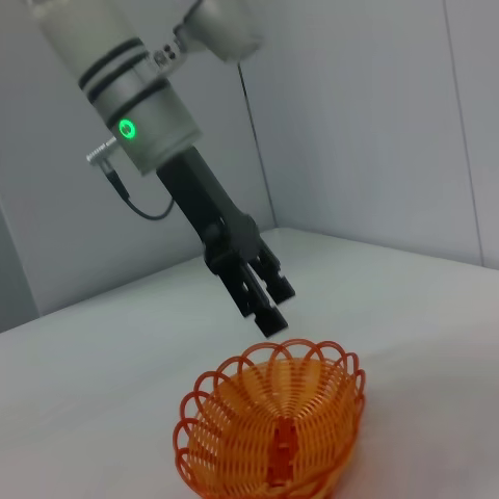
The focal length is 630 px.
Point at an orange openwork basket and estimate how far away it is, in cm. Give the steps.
Pixel: (270, 428)
Edges: (181, 419), (360, 419)
Size in pixels = 360 - 181 = 179 px
Physical size ≈ 12.1 cm
Distance from the camera = focal length × physical size / size in pixels = 630 × 12.1 / 179 = 42.6 cm
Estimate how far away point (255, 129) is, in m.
0.955
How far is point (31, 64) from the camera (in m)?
0.837
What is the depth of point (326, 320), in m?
0.619
